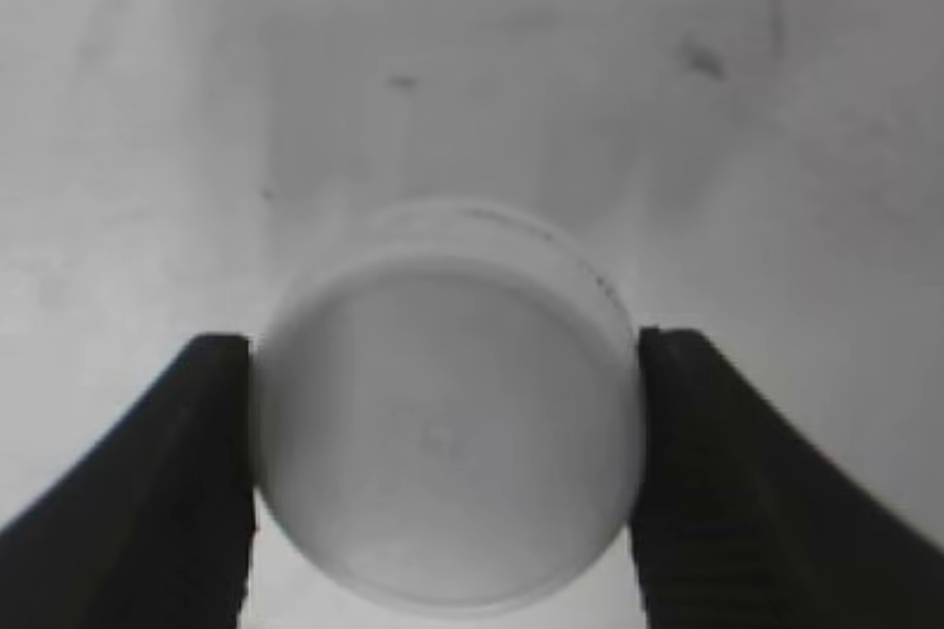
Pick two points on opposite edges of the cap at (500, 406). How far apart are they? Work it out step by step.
Actual size ~ 3.6 cm
Opposite edges: (254, 406), (642, 406)
Size in the image = 642 - 254 = 388 px
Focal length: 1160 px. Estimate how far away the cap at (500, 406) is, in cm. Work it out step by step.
Distance = focal length * actual size / size in the image = 1160 * 3.6 / 388 = 10.8 cm
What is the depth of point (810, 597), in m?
0.07
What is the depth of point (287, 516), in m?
0.11
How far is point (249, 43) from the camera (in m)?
0.14
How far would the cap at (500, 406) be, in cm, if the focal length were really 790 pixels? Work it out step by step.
Distance = focal length * actual size / size in the image = 790 * 3.6 / 388 = 7.3 cm
